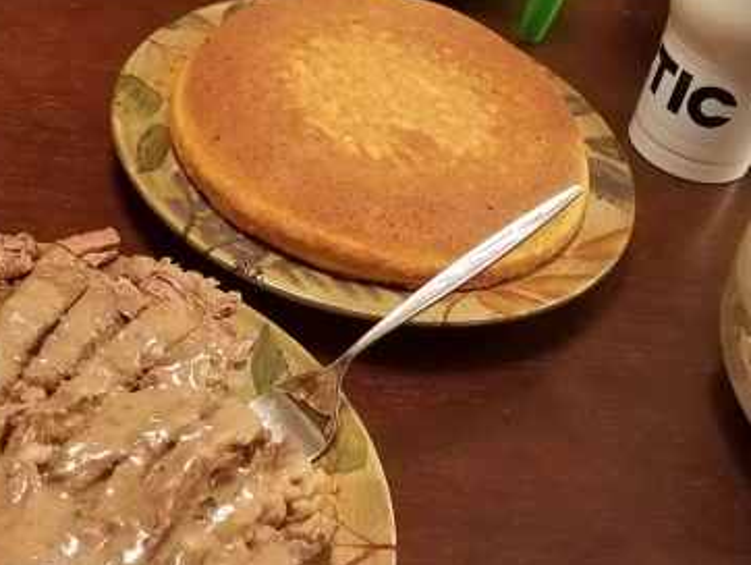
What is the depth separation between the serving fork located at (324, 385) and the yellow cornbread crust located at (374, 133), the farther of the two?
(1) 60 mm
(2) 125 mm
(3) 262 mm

2

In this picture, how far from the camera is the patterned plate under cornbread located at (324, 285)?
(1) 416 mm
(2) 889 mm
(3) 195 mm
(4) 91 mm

2

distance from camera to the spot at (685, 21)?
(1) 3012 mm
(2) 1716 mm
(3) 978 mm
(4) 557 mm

3

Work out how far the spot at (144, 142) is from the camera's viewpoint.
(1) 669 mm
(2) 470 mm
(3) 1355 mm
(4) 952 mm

4

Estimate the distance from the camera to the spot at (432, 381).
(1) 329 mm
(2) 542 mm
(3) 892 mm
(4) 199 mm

3

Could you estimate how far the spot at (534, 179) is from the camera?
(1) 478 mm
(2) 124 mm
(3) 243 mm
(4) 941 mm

4

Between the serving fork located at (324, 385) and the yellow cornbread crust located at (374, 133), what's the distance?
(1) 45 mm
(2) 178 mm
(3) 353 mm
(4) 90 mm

2

